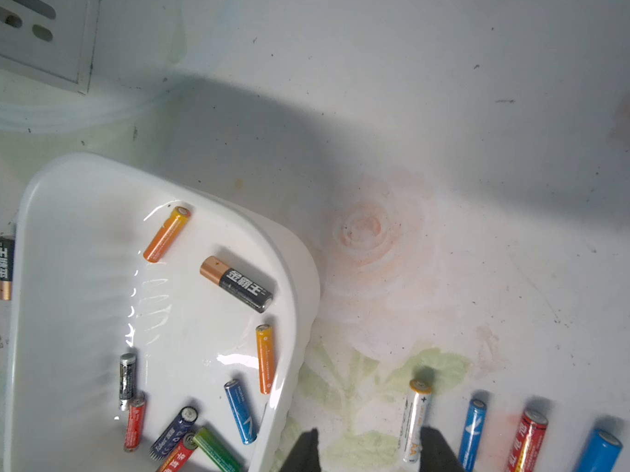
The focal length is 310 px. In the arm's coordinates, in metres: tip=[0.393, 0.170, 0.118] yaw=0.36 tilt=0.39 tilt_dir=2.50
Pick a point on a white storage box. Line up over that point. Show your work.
White storage box: pixel (94, 300)
Where the gripper would land: (398, 324)
Offset right in the picture: about -0.210 m
Offset up in the picture: about 0.010 m
Picture right, in the arm's axes = (cos(yaw), sin(yaw)) = (cos(0.36), sin(0.36)) = (0.936, 0.352)
Picture up, in the arm's axes = (-sin(yaw), cos(yaw)) = (-0.352, 0.936)
Move = offset right * picture right + offset up * picture up = -0.210 * (0.936, 0.352) + 0.010 * (-0.352, 0.936) = (-0.200, -0.065) m
Target = tip + move = (0.393, 0.170) + (-0.200, -0.065) = (0.193, 0.105) m
Length of the move = sqrt((-0.200)^2 + (-0.065)^2) = 0.210 m
Lined up already (within 0.02 m)? 0.210 >= 0.02, so no
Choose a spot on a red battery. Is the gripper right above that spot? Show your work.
Red battery: pixel (534, 423)
Where the gripper would land: (398, 324)
Offset right in the picture: about 0.080 m
Offset up in the picture: about -0.046 m
Picture right, in the arm's axes = (cos(yaw), sin(yaw)) = (cos(0.36), sin(0.36)) = (0.936, 0.352)
Picture up, in the arm's axes = (-sin(yaw), cos(yaw)) = (-0.352, 0.936)
Move = offset right * picture right + offset up * picture up = 0.080 * (0.936, 0.352) + (-0.046) * (-0.352, 0.936) = (0.091, -0.015) m
Target = tip + move = (0.393, 0.170) + (0.091, -0.015) = (0.484, 0.155) m
Length of the move = sqrt(0.091^2 + (-0.015)^2) = 0.092 m
Lined up (within 0.02 m)? 0.092 >= 0.02, so no
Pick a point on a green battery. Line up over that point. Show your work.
Green battery: pixel (205, 439)
Where the gripper would land: (398, 324)
Offset right in the picture: about -0.143 m
Offset up in the picture: about -0.091 m
Picture right, in the arm's axes = (cos(yaw), sin(yaw)) = (cos(0.36), sin(0.36)) = (0.936, 0.352)
Picture up, in the arm's axes = (-sin(yaw), cos(yaw)) = (-0.352, 0.936)
Move = offset right * picture right + offset up * picture up = -0.143 * (0.936, 0.352) + (-0.091) * (-0.352, 0.936) = (-0.102, -0.136) m
Target = tip + move = (0.393, 0.170) + (-0.102, -0.136) = (0.291, 0.034) m
Length of the move = sqrt((-0.102)^2 + (-0.136)^2) = 0.170 m
Lined up already (within 0.02 m)? 0.170 >= 0.02, so no
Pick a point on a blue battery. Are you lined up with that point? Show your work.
Blue battery: pixel (235, 395)
Where the gripper would land: (398, 324)
Offset right in the picture: about -0.116 m
Offset up in the picture: about -0.056 m
Picture right, in the arm's axes = (cos(yaw), sin(yaw)) = (cos(0.36), sin(0.36)) = (0.936, 0.352)
Picture up, in the arm's axes = (-sin(yaw), cos(yaw)) = (-0.352, 0.936)
Move = offset right * picture right + offset up * picture up = -0.116 * (0.936, 0.352) + (-0.056) * (-0.352, 0.936) = (-0.089, -0.093) m
Target = tip + move = (0.393, 0.170) + (-0.089, -0.093) = (0.304, 0.077) m
Length of the move = sqrt((-0.089)^2 + (-0.093)^2) = 0.129 m
Lined up (within 0.02 m)? 0.129 >= 0.02, so no
